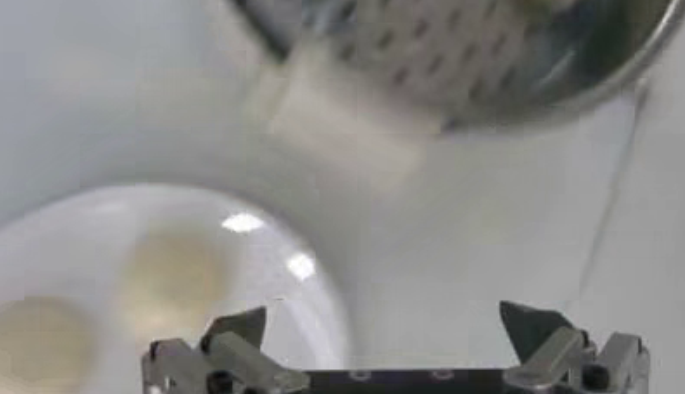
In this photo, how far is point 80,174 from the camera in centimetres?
42.3

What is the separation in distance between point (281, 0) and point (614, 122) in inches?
15.81

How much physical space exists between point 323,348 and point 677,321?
39.7 centimetres

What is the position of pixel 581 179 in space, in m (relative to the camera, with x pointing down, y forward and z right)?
(-0.017, 0.559, 0.237)

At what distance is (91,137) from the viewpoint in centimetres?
42.3

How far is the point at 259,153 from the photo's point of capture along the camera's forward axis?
0.462 m

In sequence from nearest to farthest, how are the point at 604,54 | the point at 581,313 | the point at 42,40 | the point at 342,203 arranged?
1. the point at 604,54
2. the point at 42,40
3. the point at 342,203
4. the point at 581,313

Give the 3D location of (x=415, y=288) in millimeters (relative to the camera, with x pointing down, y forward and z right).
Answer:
(81, 513, 65)

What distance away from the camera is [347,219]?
489mm

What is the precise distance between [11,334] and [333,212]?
25.1 cm

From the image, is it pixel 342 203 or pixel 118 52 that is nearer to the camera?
pixel 118 52

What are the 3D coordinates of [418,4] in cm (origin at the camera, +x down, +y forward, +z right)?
(-11.6, 34.0, 4.6)

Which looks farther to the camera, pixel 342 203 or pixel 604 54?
pixel 342 203

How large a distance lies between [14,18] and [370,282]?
1.098 ft

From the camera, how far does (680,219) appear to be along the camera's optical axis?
23.33 inches

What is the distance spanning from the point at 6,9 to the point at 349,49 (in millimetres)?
252

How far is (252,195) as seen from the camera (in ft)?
1.516

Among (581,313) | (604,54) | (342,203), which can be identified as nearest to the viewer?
(604,54)

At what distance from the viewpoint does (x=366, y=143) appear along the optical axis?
11.31 inches

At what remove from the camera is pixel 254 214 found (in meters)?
0.447

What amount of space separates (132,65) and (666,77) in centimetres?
51.6

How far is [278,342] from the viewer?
0.473m

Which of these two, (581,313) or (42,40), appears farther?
(581,313)
